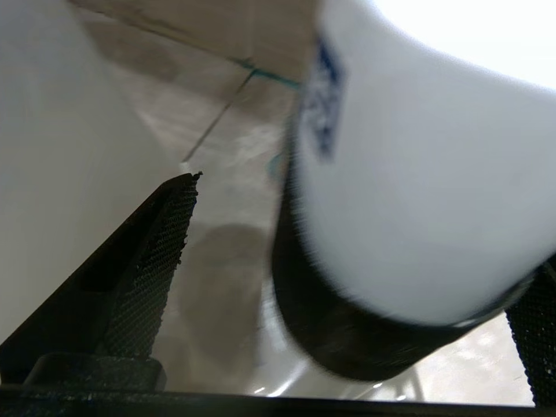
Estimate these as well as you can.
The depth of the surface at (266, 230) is 29.7 cm.
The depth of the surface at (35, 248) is 25.5 cm.
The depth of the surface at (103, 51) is 39.4 cm.
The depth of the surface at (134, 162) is 31.4 cm.
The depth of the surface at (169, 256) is 10.4 cm.
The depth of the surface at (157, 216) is 10.0 cm.
